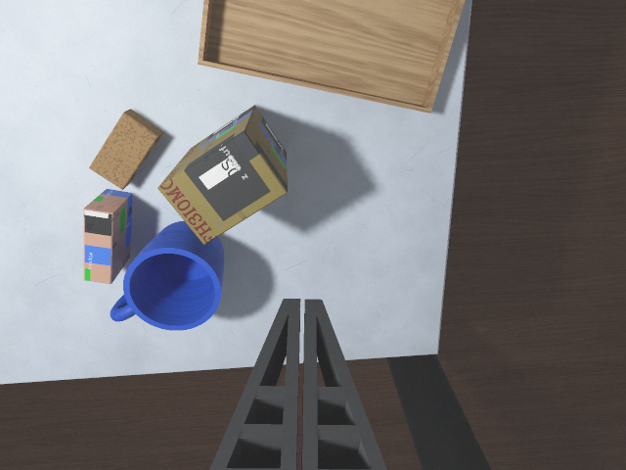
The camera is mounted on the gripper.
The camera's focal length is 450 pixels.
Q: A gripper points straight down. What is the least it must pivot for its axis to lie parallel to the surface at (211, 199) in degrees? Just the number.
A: 90
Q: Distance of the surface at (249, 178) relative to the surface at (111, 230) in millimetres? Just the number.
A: 133
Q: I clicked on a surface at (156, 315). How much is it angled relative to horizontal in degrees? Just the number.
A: 86
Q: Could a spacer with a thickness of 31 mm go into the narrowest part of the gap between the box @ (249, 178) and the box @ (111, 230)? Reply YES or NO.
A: YES
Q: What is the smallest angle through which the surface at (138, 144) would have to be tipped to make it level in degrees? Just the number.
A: 0
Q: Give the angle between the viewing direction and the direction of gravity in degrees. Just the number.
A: 24
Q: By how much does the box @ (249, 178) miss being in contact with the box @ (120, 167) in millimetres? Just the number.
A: 23
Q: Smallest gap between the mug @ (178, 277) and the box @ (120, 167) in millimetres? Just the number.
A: 43
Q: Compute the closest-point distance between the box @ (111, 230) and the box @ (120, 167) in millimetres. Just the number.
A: 7
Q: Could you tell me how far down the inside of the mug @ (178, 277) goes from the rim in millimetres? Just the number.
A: 62
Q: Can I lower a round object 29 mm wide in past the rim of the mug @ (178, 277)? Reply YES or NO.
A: YES
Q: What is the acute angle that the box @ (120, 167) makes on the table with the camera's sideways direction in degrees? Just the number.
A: 51
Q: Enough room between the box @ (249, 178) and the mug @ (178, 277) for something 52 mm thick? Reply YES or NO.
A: NO
